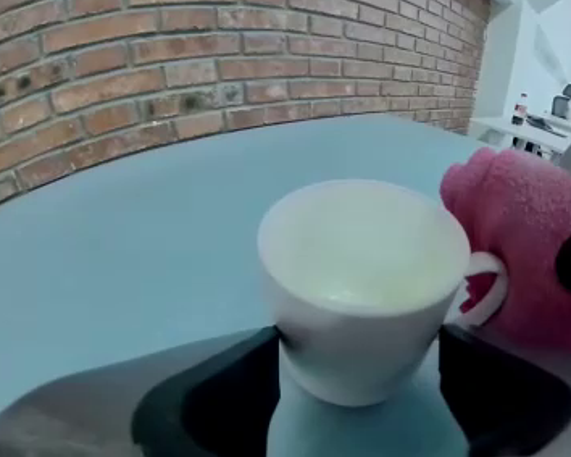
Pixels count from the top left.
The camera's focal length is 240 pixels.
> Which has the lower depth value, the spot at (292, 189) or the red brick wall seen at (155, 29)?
spot at (292, 189)
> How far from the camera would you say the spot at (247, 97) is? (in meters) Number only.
0.538
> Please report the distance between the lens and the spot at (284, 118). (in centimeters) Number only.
60.4
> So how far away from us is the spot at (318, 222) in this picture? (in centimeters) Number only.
8.3
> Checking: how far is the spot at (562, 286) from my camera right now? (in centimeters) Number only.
4.7
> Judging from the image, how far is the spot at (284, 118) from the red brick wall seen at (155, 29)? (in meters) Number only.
0.357
